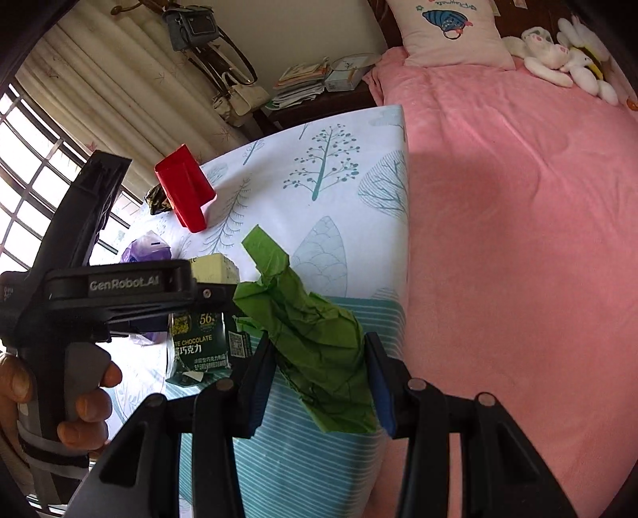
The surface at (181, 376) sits 5.8 inches from the camera.
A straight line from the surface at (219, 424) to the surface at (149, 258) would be 11.8 inches long.
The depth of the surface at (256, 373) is 3.1 inches.
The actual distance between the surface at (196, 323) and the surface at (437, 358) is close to 8.9 inches.
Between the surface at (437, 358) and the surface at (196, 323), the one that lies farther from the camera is the surface at (437, 358).
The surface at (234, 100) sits 28.9 inches from the camera.
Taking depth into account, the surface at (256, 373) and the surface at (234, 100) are 40.2 inches apart.
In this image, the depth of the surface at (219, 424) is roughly 2.1 inches.
